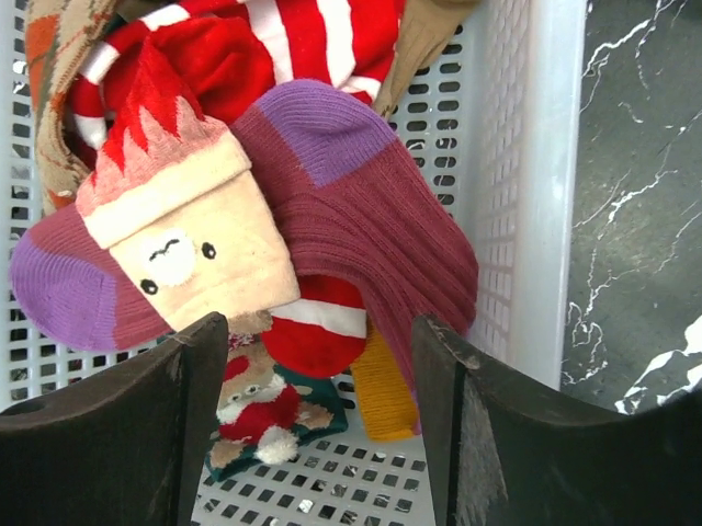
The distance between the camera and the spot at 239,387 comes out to 0.258 m.
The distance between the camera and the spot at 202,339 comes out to 0.120 m.
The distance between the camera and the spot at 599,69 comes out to 0.223 m.
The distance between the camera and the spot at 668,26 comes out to 0.213 m.
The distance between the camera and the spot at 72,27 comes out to 0.169 m.
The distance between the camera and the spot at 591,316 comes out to 0.225 m.
